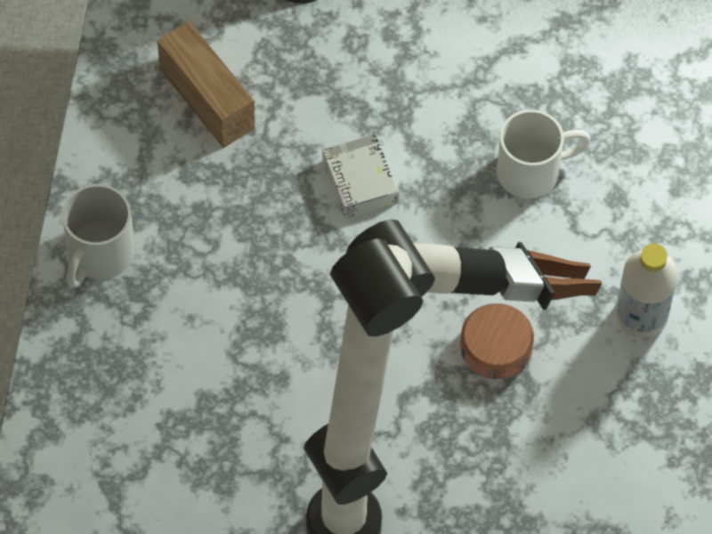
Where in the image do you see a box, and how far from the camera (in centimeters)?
(360, 176), 383.7 centimeters

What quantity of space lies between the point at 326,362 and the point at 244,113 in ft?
1.059

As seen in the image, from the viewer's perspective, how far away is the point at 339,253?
3823mm

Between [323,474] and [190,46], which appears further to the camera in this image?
[190,46]

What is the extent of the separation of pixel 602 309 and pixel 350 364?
0.617 m

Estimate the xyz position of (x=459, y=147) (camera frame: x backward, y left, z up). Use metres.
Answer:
(-3.889, -0.125, 0.144)

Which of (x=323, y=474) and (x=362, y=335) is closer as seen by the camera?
(x=362, y=335)

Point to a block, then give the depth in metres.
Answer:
[206, 84], 3.844 metres

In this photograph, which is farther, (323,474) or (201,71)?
(201,71)

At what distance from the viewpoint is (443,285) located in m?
3.317

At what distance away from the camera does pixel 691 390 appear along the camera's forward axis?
374.8 cm

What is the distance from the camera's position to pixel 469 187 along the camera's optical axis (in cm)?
386.5

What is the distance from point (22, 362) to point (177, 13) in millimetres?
503

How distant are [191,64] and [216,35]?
0.111 metres

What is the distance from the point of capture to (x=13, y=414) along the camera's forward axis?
3.724 meters

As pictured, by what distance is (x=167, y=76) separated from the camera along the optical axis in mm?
3918

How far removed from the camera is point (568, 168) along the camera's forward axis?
12.722 feet

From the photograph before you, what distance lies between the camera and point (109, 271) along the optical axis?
3.789 m

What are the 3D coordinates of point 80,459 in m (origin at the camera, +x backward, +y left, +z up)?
(-3.700, 0.316, -0.221)
